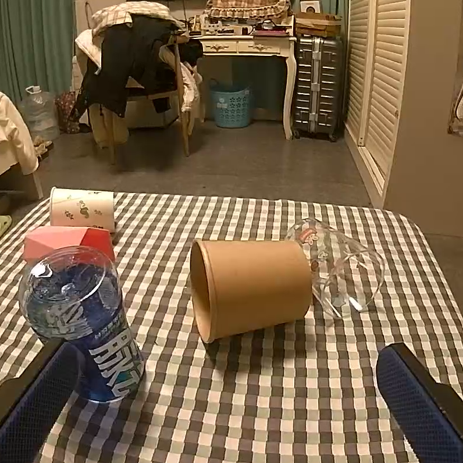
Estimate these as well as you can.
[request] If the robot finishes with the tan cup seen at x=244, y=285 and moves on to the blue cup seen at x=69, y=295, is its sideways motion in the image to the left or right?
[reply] left
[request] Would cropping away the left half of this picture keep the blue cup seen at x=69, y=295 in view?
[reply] no
